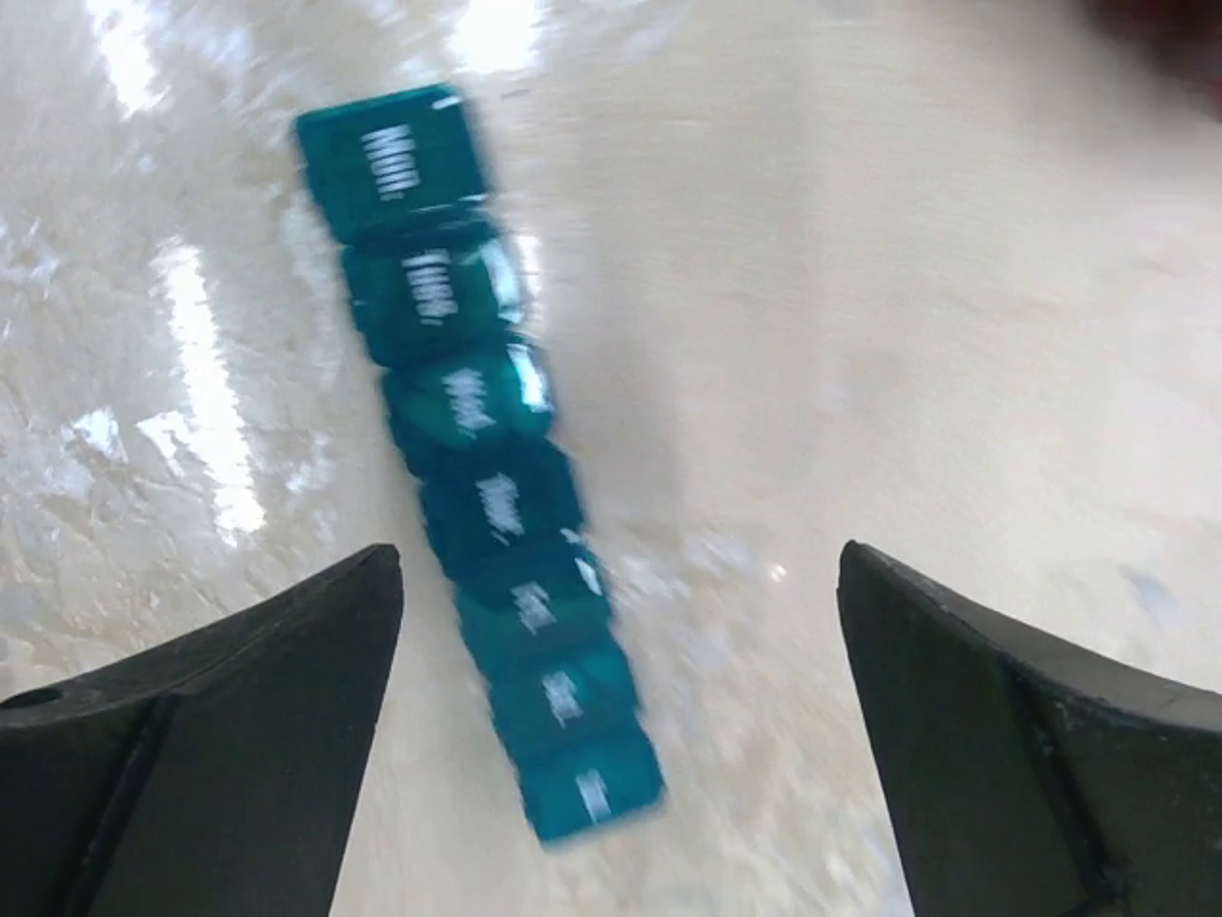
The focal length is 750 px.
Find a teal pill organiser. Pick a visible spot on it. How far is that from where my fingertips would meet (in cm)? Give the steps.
Where the fingertips would meet: pixel (619, 560), depth ≈ 14.9 cm
Teal pill organiser: pixel (392, 161), depth ≈ 16.8 cm
Forward = object depth − fingertip depth = 16.8 − 14.9 = 1.9 cm
Right of the fingertips ≈ -5.1 cm
Down from the fingertips ≈ -8.7 cm
Distance = √(forward² + right² + down²) = √(1.9² + (-5.1)² + (-8.7)²) = 10.3 cm
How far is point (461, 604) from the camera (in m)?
0.20
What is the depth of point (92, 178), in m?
0.17
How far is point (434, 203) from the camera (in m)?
0.17
